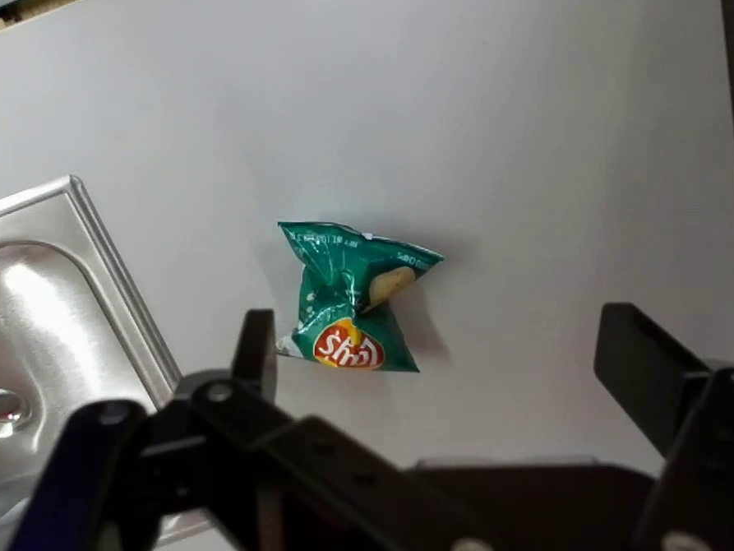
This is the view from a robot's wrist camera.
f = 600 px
Let me know the depth of pixel column 717, row 404. Say it as you would aloud. eleven centimetres
How far from the camera would you say pixel column 74, row 488 is? Say it as you would aloud. nine centimetres
Find the depth of pixel column 104, row 306. Say it as you would aloud. forty-nine centimetres
Please tell me the depth of pixel column 58, row 35 as seen from the camera. Say it as you would aloud. forty-two centimetres
Looking at this photo, is pixel column 334, row 214 or pixel column 430, row 510 farther from where the picture was taken? pixel column 334, row 214
Let me know the depth of pixel column 614, row 206. Say it as you would aloud. fifty-four centimetres
I want to know how far pixel column 74, row 488 is from pixel column 104, row 306. Say it as you would aloud. forty-four centimetres
Estimate, in the real 3D scene, the distance from pixel column 334, row 214 to pixel column 717, row 404. Say it as you would aloud. forty-one centimetres
